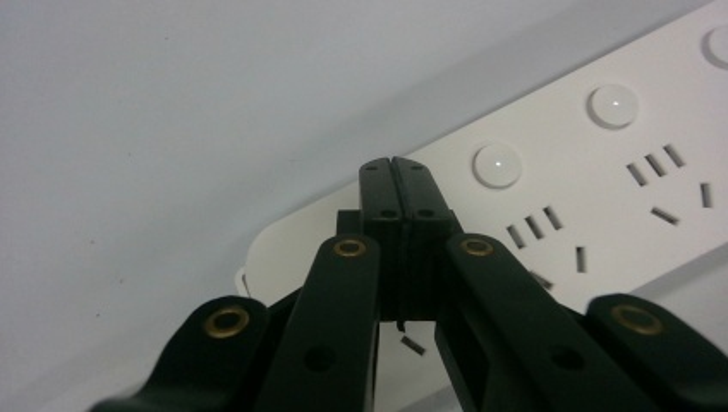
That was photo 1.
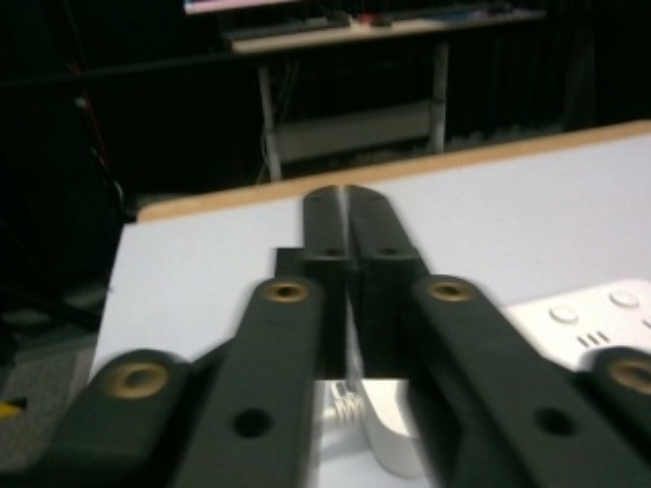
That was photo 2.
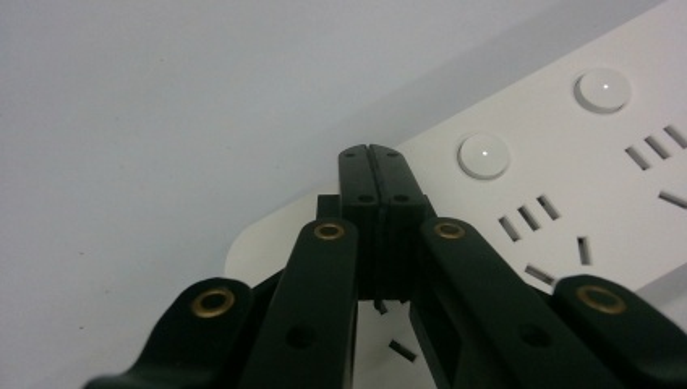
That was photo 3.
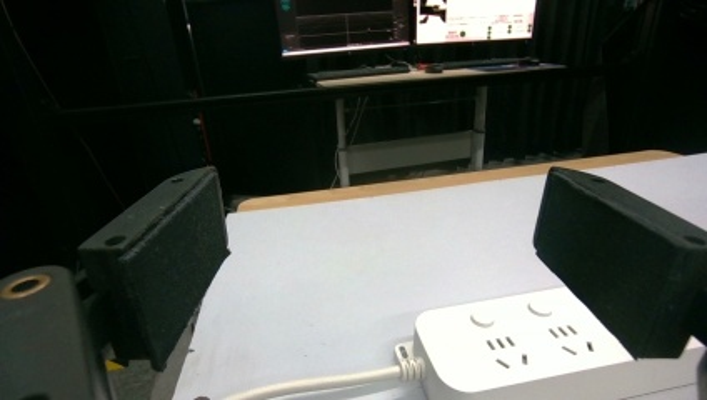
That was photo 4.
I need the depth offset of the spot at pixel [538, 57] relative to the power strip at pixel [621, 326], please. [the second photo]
approximately 226.5 centimetres
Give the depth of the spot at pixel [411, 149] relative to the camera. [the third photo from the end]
approximately 234.7 centimetres
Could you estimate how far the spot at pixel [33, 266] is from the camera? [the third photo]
approximately 15.7 centimetres
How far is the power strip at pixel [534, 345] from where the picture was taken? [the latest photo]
approximately 21.7 centimetres
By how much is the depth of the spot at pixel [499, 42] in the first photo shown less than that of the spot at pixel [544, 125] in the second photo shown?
246.3 centimetres
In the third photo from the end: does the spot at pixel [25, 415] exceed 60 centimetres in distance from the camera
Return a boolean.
true
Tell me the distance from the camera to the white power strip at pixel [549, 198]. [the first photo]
approximately 11.6 centimetres
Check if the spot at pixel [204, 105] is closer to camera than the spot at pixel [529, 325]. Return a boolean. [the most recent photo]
false
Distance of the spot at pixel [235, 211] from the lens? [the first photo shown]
approximately 15.9 centimetres
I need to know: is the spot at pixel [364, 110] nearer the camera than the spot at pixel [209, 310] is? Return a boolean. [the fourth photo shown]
false
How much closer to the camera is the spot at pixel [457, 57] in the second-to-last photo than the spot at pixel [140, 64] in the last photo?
118.4 centimetres
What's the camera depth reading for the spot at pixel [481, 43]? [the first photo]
approximately 16.6 centimetres
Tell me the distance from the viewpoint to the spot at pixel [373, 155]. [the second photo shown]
approximately 230.4 centimetres
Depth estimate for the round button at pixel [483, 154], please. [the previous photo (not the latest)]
approximately 10.7 centimetres
